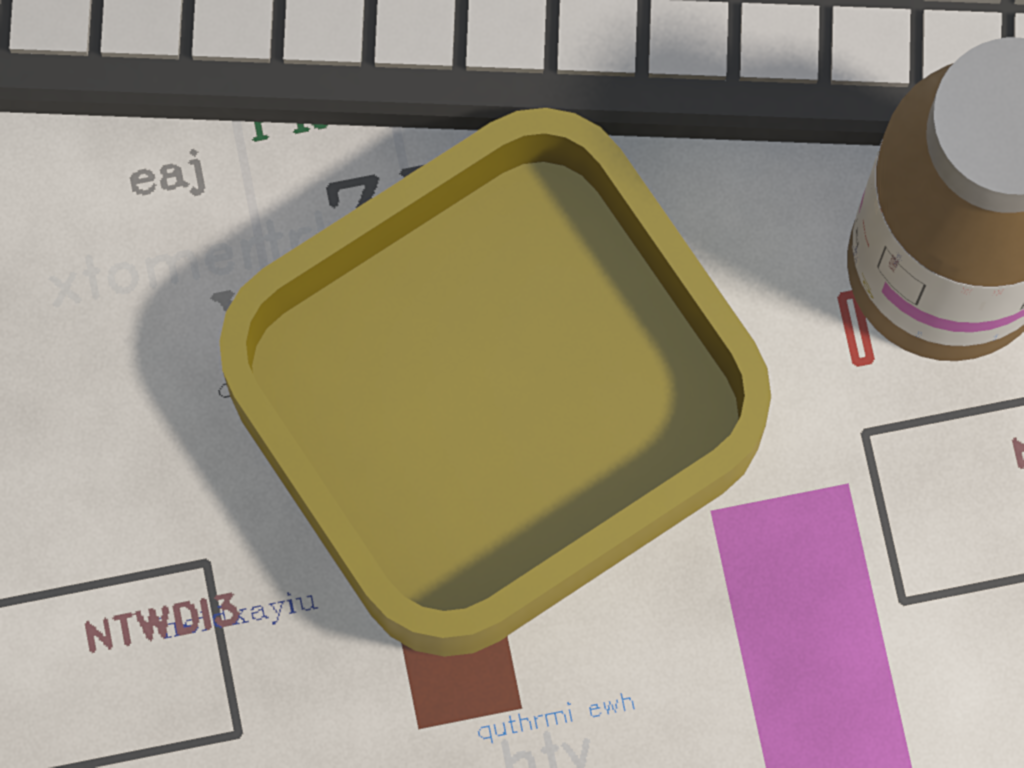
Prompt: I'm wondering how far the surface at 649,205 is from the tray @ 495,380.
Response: 0.050 m.

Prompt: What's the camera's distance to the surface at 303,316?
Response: 0.837 m.

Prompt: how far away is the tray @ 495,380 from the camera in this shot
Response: 0.834 m.

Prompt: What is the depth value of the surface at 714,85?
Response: 0.837 m.

